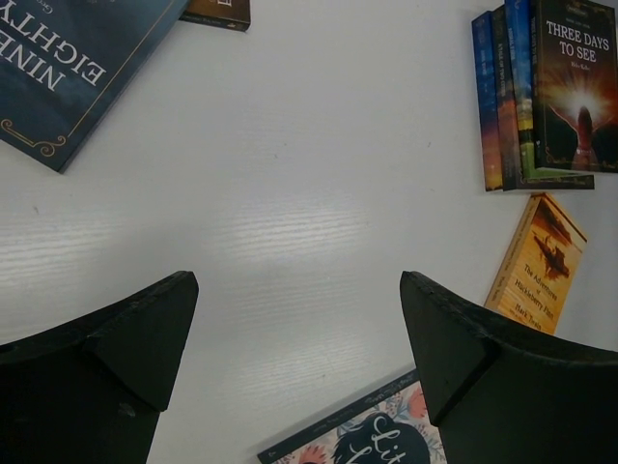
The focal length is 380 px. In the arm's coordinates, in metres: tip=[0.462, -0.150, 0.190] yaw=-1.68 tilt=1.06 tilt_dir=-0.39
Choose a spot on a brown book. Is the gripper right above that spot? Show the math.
Brown book: pixel (531, 287)
Where the gripper would land: (210, 277)
Gap right in the picture ≈ 0.379 m
Gap up in the picture ≈ -0.016 m
Picture right, in the arm's axes = (cos(yaw), sin(yaw)) = (cos(-1.68), sin(-1.68)) = (-0.109, -0.994)
Picture up, in the arm's axes = (-sin(yaw), cos(yaw)) = (0.994, -0.109)
Move = gap right * picture right + gap up * picture up = 0.379 * (-0.109, -0.994) + (-0.016) * (0.994, -0.109) = (-0.057, -0.375) m
New position = tip + move = (0.462, -0.150) + (-0.057, -0.375) = (0.405, -0.525) m
Distance to move = sqrt((-0.057)^2 + (-0.375)^2) = 0.379 m
Lined up (within 0.02 m)? 0.379 >= 0.02, so no
